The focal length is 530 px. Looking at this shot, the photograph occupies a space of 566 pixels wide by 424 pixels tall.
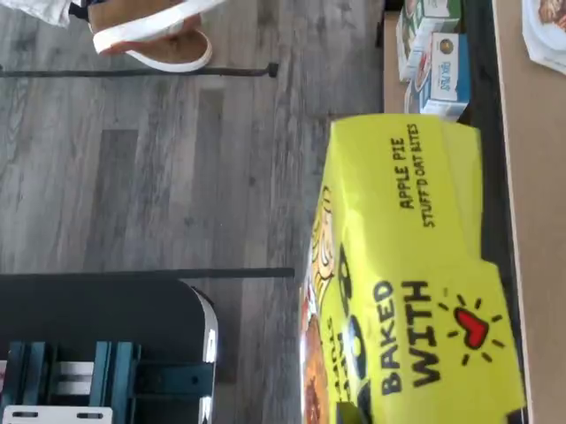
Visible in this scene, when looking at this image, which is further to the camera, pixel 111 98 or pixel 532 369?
pixel 111 98

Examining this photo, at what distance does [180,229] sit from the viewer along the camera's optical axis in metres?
1.095

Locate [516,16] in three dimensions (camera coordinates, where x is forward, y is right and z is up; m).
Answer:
(0.368, 0.155, 0.141)

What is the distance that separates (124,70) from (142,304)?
2.356ft

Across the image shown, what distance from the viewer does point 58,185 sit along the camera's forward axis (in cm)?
114.5

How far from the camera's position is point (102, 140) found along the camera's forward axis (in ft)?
3.850

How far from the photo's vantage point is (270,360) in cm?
100.1

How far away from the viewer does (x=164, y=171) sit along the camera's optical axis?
1139 mm

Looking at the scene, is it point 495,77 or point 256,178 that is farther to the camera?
point 256,178

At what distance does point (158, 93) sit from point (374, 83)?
0.483 meters

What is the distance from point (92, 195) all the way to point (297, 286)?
478 millimetres

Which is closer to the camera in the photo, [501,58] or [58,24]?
[501,58]

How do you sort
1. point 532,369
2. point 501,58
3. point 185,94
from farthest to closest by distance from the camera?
point 185,94
point 501,58
point 532,369

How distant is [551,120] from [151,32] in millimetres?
937

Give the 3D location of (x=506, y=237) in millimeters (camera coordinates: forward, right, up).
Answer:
(338, 136, -10)

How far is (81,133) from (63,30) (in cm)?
29.0

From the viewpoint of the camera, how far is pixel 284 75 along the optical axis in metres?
1.197

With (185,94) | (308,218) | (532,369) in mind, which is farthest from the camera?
(185,94)

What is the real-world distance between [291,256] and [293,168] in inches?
7.59

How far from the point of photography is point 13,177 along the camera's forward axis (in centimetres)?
115.7

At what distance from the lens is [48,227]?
3.657 feet

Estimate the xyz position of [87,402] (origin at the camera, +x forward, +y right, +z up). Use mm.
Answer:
(661, -249, -222)

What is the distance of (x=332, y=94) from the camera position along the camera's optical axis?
1176 mm
